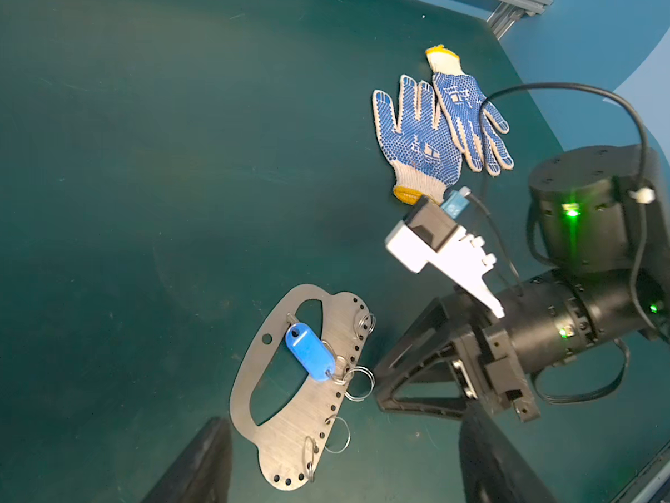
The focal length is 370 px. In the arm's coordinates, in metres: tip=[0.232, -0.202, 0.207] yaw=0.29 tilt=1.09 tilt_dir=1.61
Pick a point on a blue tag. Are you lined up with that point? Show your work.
Blue tag: pixel (311, 351)
Going straight down, the gripper lands at: (204, 464)
Gap right in the image ~ 0.066 m
Gap up in the image ~ 0.070 m
Image right, in the arm's axes = (cos(yaw), sin(yaw)) = (cos(0.29), sin(0.29)) = (0.958, 0.286)
Image up, in the arm's axes = (-sin(yaw), cos(yaw)) = (-0.286, 0.958)
Move = gap right * image right + gap up * image up = 0.066 * (0.958, 0.286) + 0.070 * (-0.286, 0.958) = (0.043, 0.086) m
New position = tip + move = (0.232, -0.202) + (0.043, 0.086) = (0.275, -0.116) m
Distance to move = sqrt(0.043**2 + 0.086**2) = 0.096 m
Lined up (within 0.02 m)? 0.096 >= 0.02, so no
